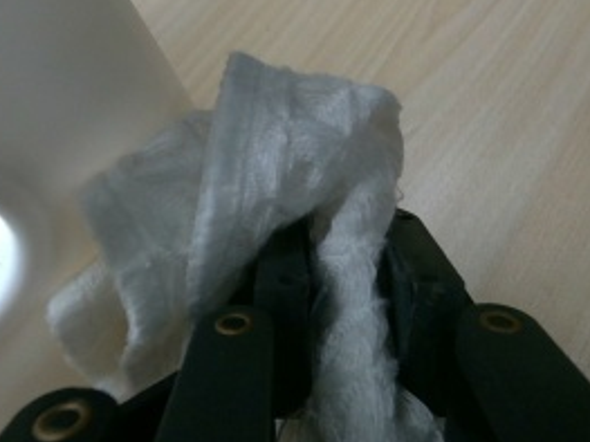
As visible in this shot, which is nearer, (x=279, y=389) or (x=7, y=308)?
(x=279, y=389)

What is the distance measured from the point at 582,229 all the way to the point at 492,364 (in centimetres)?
10.1

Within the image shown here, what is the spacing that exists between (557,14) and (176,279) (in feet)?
0.560

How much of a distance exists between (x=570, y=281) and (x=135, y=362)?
11.7cm

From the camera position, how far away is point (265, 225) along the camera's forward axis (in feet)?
0.292

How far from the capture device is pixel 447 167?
16.1 cm

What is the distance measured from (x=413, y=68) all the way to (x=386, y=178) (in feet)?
0.333

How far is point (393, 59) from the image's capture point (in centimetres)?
18.4

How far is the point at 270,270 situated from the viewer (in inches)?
3.21

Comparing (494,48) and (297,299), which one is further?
(494,48)

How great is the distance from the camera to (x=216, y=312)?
0.243ft

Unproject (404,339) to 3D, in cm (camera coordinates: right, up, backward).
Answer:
(1.8, -1.9, -8.0)

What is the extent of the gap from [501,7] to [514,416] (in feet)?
0.573

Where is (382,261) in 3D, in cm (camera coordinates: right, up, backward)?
(1.6, -0.7, -9.0)

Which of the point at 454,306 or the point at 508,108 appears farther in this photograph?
the point at 508,108

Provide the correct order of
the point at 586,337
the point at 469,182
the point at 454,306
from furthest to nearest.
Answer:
the point at 469,182, the point at 586,337, the point at 454,306

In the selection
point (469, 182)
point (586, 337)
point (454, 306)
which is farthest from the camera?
point (469, 182)

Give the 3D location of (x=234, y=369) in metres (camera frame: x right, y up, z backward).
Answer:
(-0.008, -0.019, -0.063)

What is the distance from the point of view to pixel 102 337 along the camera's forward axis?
9.4cm

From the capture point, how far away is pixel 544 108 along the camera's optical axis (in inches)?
6.35

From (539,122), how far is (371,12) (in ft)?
0.269

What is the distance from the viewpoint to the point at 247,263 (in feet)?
0.296

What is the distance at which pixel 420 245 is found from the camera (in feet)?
0.292
